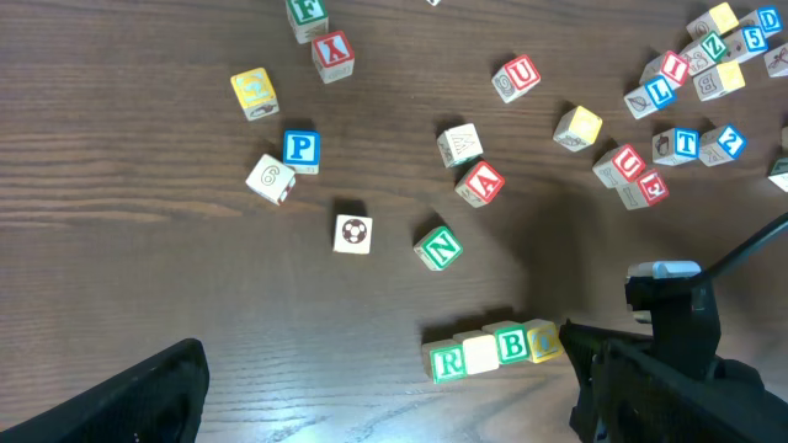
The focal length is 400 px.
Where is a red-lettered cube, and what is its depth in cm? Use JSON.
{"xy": [483, 182], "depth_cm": 36.7}
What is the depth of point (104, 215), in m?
0.333
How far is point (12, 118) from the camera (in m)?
0.329
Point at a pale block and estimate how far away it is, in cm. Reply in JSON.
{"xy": [353, 227], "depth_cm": 34.0}
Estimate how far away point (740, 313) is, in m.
0.440
